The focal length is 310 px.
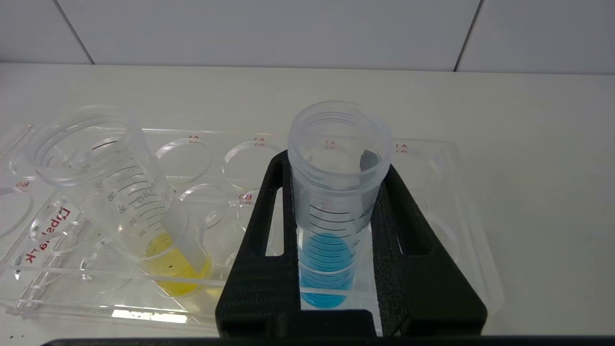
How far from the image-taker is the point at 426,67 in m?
0.332

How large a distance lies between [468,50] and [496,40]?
0.026 meters

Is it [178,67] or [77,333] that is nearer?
[77,333]

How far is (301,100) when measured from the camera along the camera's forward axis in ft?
1.000

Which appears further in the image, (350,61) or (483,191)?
(350,61)

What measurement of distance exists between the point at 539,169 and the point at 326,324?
0.265 m

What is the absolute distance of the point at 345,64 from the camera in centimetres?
33.5

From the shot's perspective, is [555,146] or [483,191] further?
[555,146]

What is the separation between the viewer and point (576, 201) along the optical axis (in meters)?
0.228

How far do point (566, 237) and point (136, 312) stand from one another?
11.11 inches

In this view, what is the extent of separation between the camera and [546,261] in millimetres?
199

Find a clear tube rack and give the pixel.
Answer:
(473, 249)

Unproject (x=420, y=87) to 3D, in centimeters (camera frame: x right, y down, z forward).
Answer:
(11.9, -8.5, 31.6)

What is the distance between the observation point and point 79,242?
0.208 meters

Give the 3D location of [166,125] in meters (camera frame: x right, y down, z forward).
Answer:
(-0.128, -0.042, 0.285)

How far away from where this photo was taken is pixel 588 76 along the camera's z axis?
0.325m

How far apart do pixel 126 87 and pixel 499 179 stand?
36.1cm

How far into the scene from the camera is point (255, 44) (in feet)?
1.058
